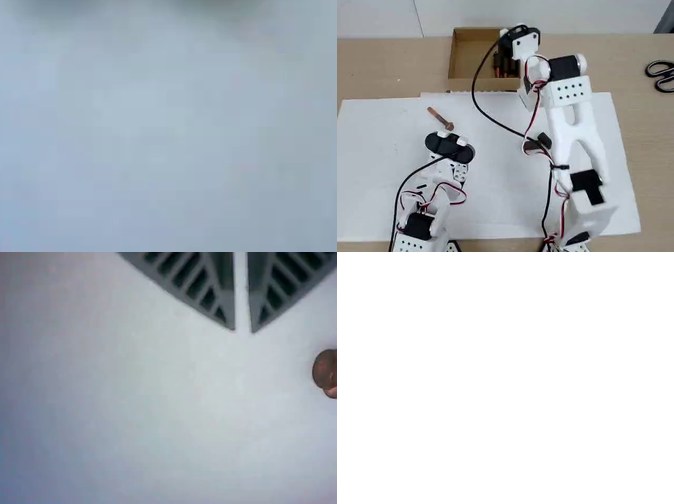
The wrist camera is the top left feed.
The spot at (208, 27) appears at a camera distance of 0.25 meters.
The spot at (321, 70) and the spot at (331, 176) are 0.06 meters apart.
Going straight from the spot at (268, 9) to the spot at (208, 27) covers 0.03 meters.
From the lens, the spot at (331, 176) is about 0.26 meters away.
